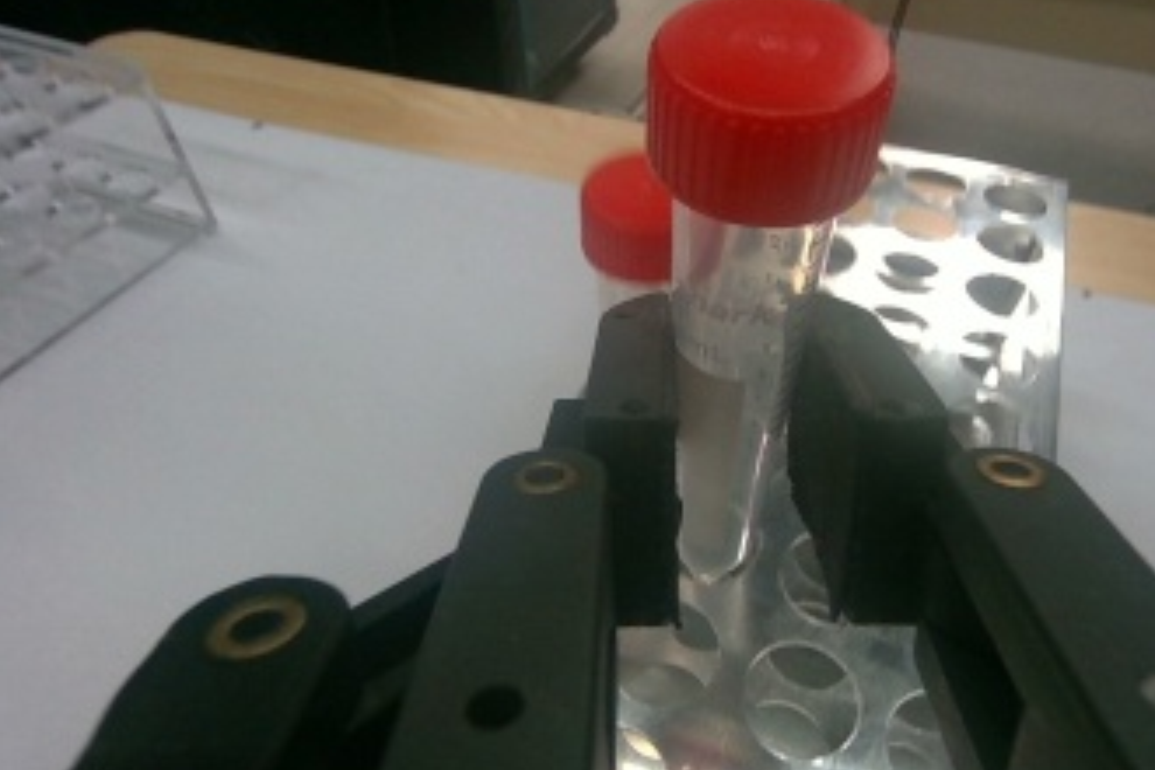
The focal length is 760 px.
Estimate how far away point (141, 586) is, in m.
0.21
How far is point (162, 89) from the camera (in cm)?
45.1
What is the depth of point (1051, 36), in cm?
126.7
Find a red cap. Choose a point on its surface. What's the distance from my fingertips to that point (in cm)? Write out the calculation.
Where the fingertips would meet: at (738, 411), depth ≈ 11.2 cm
Red cap: at (624, 197), depth ≈ 11.5 cm
Ahead = object depth − fingertip depth = 11.5 − 11.2 = 0.3 cm
Right of the fingertips ≈ -1.7 cm
Down from the fingertips ≈ -3.2 cm
Distance = √(ahead² + right² + down²) = √(0.3² + (-1.7)² + (-3.2)²) = 3.6 cm
